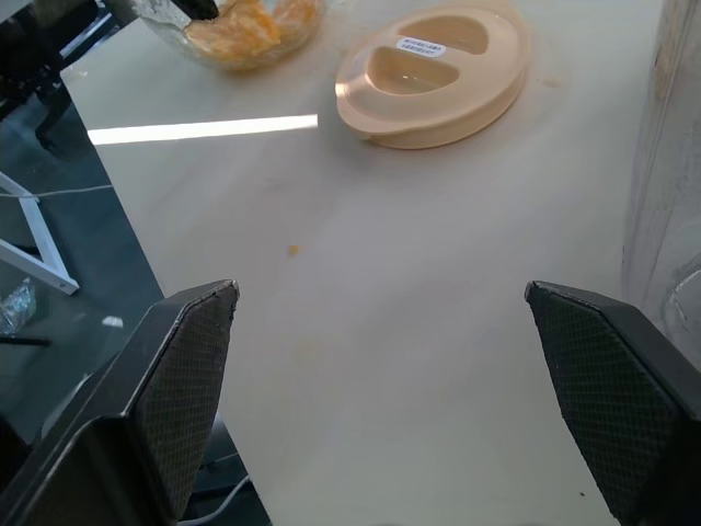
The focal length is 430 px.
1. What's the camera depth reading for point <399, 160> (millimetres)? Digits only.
271
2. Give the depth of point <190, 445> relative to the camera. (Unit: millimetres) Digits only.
70
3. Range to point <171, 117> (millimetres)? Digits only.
397
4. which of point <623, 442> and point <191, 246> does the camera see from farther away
point <191, 246>
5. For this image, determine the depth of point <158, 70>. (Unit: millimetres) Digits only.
460
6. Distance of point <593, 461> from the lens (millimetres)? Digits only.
75
